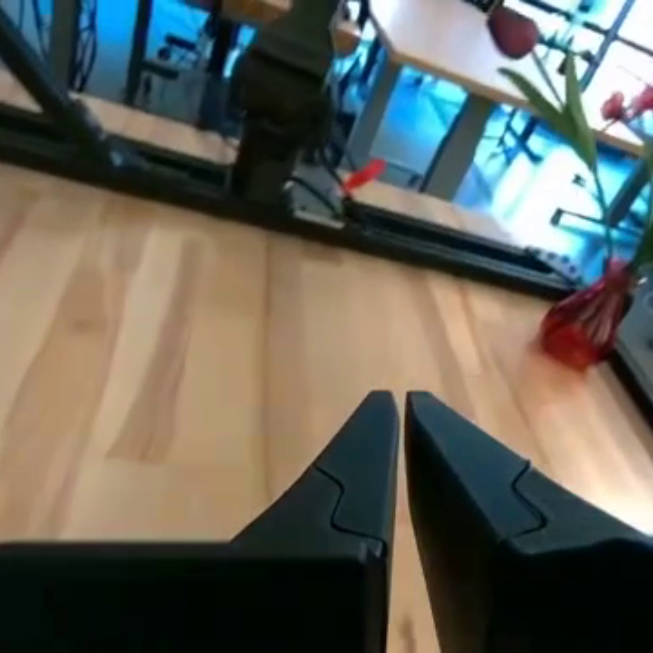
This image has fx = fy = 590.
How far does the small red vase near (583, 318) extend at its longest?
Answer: About 9.0 centimeters
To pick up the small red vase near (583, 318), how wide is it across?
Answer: About 6.1 centimeters
